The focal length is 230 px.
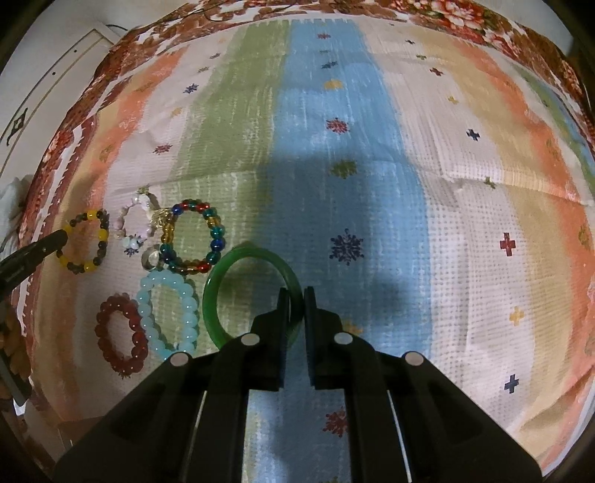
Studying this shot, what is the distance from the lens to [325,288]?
14.3cm

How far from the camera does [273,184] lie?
6.74 inches

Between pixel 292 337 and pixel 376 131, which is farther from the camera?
pixel 376 131

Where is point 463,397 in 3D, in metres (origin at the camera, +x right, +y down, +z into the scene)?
(0.048, 0.046, 0.041)

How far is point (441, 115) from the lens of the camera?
17.4 cm

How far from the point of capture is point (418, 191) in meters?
0.151

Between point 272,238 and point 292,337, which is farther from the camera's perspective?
point 272,238

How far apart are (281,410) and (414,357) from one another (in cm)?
10.5

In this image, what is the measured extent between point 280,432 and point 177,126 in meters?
0.314

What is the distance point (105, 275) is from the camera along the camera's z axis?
0.169 m

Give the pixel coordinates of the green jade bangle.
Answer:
(238, 262)

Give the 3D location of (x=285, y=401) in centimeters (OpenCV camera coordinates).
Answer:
(-0.8, 10.4, 12.1)

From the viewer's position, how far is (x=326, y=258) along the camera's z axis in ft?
0.489

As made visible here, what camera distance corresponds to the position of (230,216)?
0.552ft

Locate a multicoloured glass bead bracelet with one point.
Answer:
(193, 236)

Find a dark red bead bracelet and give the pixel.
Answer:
[119,330]

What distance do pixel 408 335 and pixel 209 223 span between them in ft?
0.538

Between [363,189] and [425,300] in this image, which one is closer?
[425,300]

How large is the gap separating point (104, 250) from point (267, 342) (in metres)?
0.223

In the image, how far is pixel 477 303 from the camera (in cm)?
12.1

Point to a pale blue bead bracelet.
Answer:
(169, 314)
